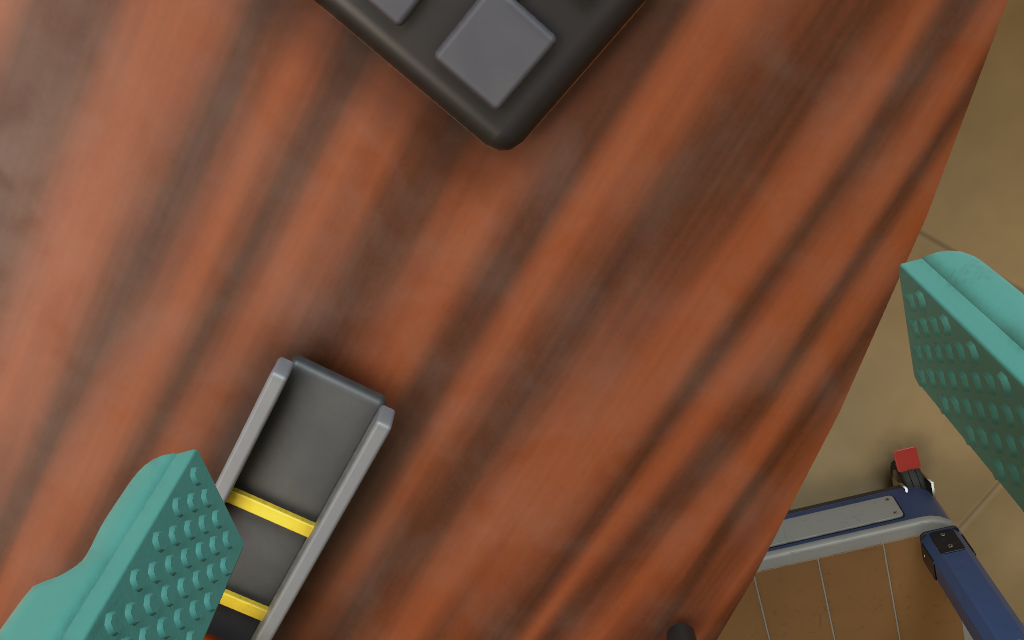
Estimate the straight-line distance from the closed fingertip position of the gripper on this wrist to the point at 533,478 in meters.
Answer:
0.345

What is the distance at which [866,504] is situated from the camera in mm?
1324

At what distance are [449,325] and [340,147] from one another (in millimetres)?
97

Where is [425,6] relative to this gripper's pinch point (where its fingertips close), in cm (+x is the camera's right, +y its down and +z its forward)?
(-3.9, -13.7, 22.4)

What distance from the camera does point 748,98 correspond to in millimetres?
414

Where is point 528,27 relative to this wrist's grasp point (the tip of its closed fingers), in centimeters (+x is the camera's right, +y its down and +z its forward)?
(0.1, -12.8, 22.2)

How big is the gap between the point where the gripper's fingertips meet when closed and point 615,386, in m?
0.321

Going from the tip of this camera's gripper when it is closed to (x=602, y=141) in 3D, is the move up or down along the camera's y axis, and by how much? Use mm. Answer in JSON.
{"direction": "up", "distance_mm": 93}

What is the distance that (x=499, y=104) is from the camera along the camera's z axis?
1.268 ft

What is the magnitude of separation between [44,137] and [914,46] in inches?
14.85

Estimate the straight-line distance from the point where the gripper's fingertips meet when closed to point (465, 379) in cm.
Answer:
31.9

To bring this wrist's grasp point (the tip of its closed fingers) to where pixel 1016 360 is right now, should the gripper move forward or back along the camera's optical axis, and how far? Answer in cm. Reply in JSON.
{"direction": "back", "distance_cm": 4.2}

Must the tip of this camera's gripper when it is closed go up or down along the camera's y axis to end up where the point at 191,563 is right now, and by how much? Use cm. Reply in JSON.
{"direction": "down", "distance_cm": 2.1}

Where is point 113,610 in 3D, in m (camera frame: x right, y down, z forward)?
(-0.050, 0.037, 0.122)

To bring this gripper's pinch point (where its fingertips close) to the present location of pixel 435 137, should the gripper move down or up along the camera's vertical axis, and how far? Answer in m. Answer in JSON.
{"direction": "up", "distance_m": 0.094}

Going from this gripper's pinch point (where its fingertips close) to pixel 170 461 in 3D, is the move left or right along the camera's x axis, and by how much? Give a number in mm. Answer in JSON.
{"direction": "left", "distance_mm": 60}

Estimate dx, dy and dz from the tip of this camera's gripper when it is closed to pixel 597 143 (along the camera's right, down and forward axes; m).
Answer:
(0.032, -0.092, 0.270)

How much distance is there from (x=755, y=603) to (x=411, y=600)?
2.993 ft

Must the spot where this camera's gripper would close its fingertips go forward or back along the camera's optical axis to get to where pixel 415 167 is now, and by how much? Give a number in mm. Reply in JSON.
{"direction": "forward", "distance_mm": 275}

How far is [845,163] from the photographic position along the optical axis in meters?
0.424
